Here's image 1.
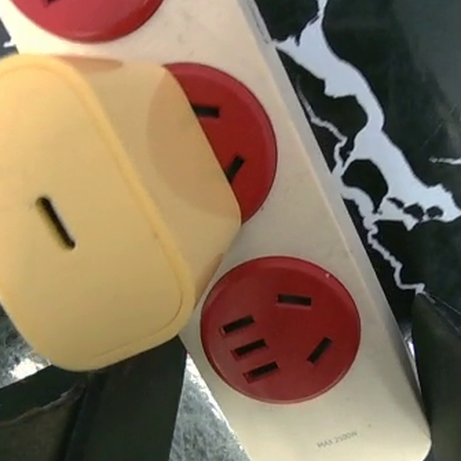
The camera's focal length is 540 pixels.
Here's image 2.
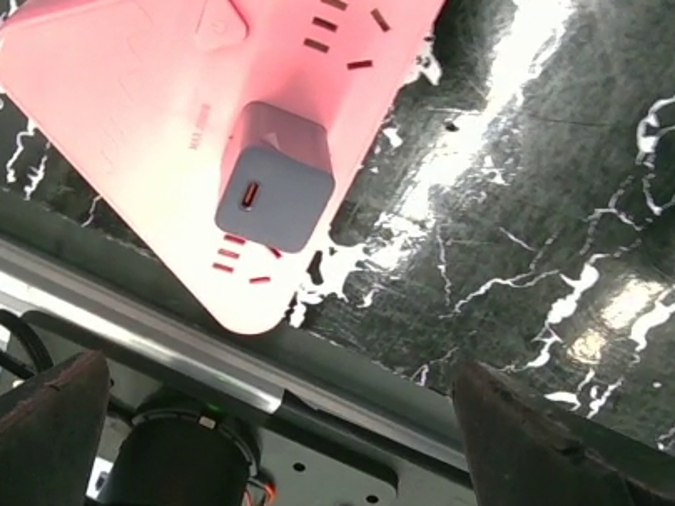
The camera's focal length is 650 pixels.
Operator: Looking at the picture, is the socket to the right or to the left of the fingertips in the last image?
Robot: Left
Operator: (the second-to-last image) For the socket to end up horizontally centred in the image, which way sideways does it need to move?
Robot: Left
